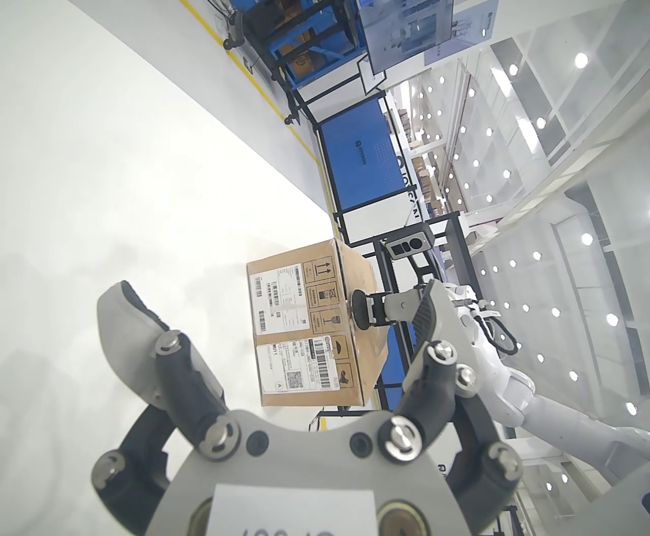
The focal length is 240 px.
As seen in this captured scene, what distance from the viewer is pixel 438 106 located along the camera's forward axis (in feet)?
15.560

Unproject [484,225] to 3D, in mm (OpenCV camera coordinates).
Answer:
(3883, -1053, 5304)

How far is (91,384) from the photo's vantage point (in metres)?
0.187

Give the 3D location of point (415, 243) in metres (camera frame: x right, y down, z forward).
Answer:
(0.157, -0.043, 0.364)

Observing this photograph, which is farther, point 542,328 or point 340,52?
point 542,328

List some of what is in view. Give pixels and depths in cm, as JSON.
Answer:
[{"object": "box", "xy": [303, 325], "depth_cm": 36.4}]

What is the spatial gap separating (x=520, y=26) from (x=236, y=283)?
15.006ft

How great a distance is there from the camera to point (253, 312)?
40.1 centimetres

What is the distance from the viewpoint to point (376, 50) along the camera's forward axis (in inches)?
87.82

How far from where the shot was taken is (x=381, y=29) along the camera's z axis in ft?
6.692

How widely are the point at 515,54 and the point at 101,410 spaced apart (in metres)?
5.818

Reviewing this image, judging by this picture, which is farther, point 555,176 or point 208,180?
point 555,176

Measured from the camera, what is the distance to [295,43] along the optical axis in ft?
8.089

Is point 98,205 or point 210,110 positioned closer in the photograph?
point 98,205

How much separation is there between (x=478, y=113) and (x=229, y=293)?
19.996 ft

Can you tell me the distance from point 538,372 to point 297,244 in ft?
22.896

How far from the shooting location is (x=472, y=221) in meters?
5.319

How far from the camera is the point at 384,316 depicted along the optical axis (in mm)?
363
